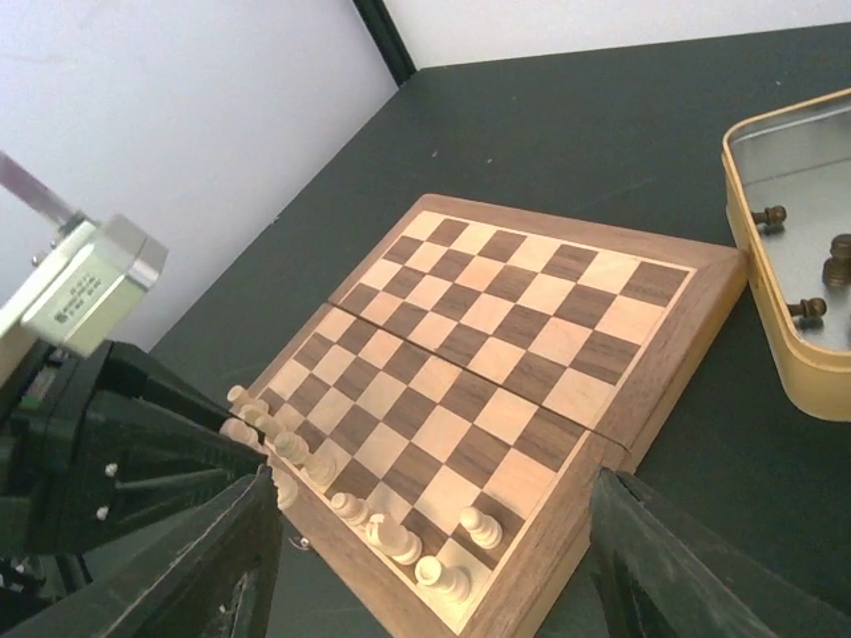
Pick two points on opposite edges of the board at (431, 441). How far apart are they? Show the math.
Actual span: about 28.6 cm
Edges: (346, 582), (568, 219)
Span in the image = sqrt((568 - 346)^2 + (582 - 219)^2) = 426 px
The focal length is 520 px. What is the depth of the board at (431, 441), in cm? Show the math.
Depth = focal length * actual span / span in the image = 520 * 28.6 / 426 = 34.9 cm
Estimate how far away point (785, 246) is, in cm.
31.7
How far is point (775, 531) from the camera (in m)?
0.233
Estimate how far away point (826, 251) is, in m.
0.303
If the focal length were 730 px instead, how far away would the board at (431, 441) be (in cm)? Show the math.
Depth = focal length * actual span / span in the image = 730 * 28.6 / 426 = 49.0 cm
